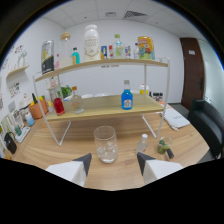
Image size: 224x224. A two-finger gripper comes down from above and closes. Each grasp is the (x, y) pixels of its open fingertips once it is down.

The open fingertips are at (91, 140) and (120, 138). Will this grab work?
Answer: Yes

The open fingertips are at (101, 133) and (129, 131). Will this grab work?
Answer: No

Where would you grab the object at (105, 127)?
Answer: [[91, 142], [119, 138]]

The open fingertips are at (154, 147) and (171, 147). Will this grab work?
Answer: Yes

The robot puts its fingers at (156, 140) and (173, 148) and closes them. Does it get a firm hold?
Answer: No

